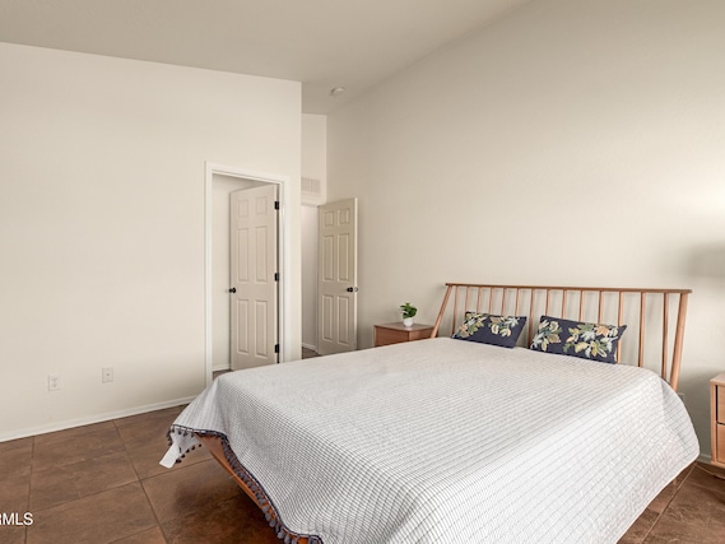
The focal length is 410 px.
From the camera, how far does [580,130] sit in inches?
115

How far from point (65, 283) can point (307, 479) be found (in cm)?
254

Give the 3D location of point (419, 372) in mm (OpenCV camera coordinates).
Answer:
(304, 539, 2187)

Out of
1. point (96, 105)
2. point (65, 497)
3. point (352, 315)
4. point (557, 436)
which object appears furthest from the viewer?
point (352, 315)

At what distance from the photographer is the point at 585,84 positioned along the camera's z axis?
114 inches

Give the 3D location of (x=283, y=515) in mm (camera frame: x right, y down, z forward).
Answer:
(-273, 836, 1388)

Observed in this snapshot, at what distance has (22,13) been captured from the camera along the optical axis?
2.41 metres

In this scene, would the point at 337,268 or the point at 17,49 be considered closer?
the point at 17,49

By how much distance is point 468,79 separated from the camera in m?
3.62

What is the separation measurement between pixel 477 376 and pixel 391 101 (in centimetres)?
326

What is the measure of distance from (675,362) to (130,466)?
3.15 meters

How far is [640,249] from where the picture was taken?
265 cm

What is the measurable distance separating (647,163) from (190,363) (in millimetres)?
3667

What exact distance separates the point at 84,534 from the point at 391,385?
1.47 meters

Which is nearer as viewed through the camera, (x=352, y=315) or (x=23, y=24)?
(x=23, y=24)

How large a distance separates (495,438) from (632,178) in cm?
219

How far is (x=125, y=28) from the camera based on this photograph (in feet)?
8.92

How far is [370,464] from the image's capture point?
1.18 m

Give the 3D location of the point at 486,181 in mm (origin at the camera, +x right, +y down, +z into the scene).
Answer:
(1048, -770, 3501)

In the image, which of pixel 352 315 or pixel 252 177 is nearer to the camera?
pixel 252 177

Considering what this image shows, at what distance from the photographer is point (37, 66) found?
9.01ft

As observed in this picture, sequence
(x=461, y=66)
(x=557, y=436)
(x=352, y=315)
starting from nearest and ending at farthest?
(x=557, y=436), (x=461, y=66), (x=352, y=315)

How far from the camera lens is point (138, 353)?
3162 mm
